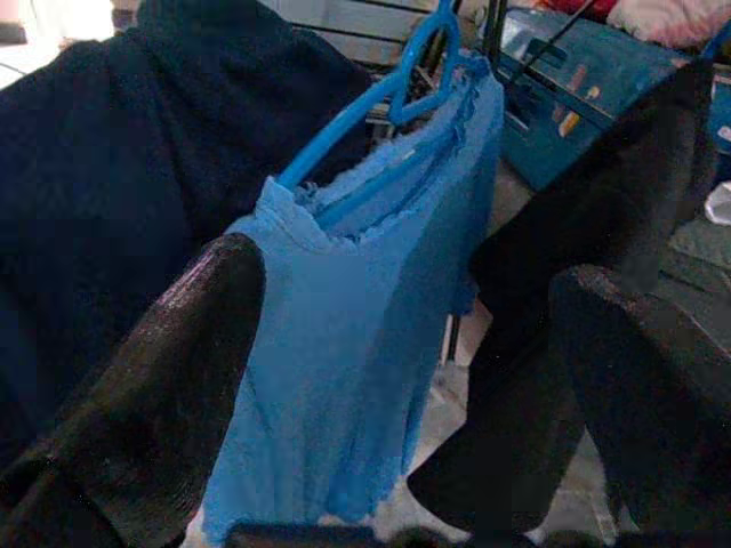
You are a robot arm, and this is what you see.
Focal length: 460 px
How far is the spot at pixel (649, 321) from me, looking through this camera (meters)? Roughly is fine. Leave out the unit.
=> 0.07
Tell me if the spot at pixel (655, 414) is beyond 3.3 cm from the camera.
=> yes
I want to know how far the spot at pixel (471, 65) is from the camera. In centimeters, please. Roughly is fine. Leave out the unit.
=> 33
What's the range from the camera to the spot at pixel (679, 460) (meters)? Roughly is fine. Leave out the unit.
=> 0.06
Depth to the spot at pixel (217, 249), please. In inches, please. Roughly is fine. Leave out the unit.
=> 3
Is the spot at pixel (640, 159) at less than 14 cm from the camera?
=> no
